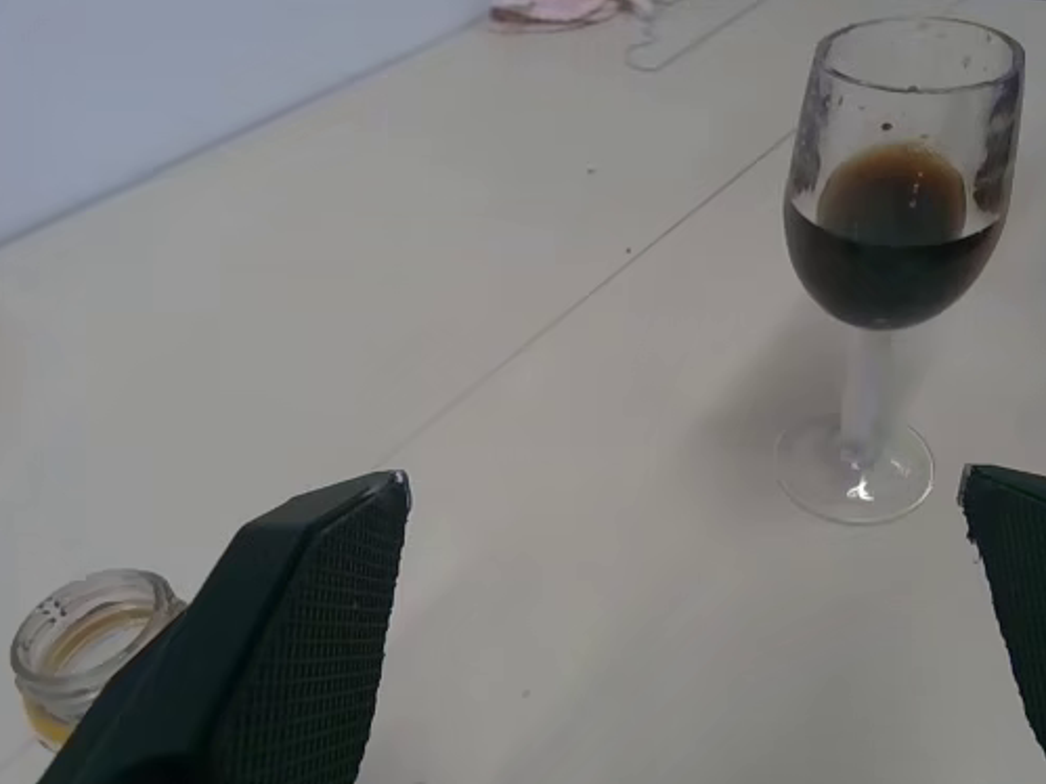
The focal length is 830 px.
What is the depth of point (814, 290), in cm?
28.1
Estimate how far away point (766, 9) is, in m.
0.753
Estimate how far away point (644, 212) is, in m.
0.522
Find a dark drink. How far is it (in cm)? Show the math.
Position in the image: (885, 256)
Opposite edges: (809, 290), (965, 190)
Size in pixels = sqrt((965 - 809)**2 + (290 - 190)**2) = 185 px
Real size ~ 5.7 cm
Depth = focal length * real size / size in pixels = 830 * 5.7 / 185 = 25.6 cm
